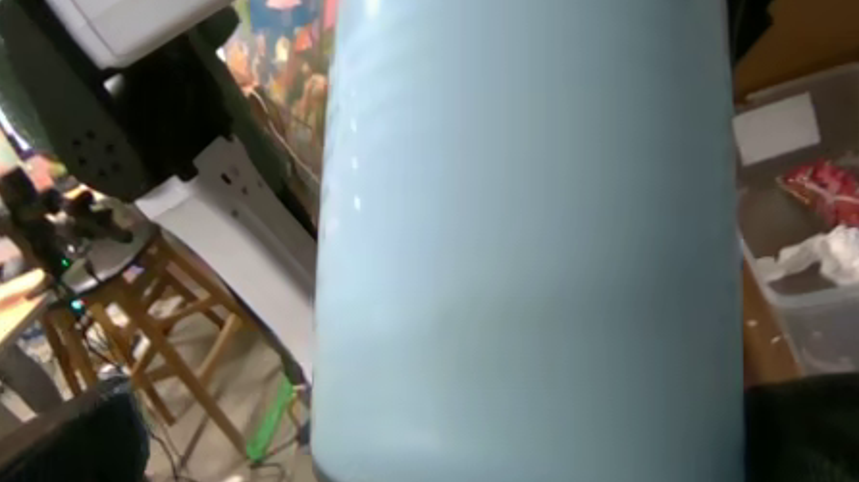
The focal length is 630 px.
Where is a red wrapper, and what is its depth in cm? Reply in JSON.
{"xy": [823, 193], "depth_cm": 62.5}
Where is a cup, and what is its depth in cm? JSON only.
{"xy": [532, 186], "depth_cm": 7.9}
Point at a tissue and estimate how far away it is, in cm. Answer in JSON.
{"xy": [831, 255], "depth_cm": 54.5}
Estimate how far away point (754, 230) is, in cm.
64.4
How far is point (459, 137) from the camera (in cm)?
8.3
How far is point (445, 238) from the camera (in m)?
0.080
